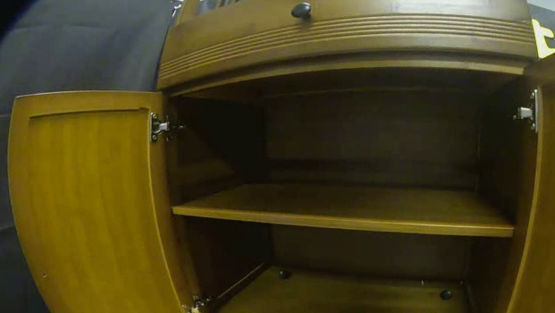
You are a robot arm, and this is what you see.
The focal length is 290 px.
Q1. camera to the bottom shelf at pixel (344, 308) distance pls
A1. around 52.4 cm

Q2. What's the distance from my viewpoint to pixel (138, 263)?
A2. around 41.1 cm

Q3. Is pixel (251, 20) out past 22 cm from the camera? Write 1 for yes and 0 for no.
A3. 1

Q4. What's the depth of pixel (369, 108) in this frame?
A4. around 65.0 cm

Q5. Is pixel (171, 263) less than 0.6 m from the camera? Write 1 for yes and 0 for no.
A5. 1

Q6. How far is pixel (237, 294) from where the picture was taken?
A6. around 62.9 cm

